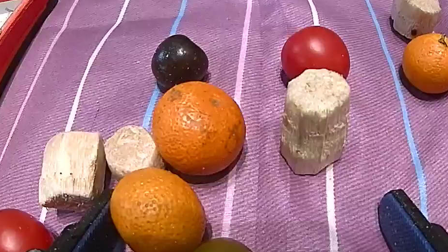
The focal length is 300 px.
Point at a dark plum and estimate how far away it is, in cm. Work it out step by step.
Position in the image: (179, 63)
Edges: (151, 69), (205, 52)
Size in pixels = sqrt((205 - 151)**2 + (69 - 52)**2) = 57 px
Real size ~ 2.7 cm
Distance = focal length * real size / size in pixels = 300 * 2.7 / 57 = 14.2 cm
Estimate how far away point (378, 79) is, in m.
0.15
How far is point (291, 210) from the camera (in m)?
0.11
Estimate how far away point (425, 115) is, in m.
0.13
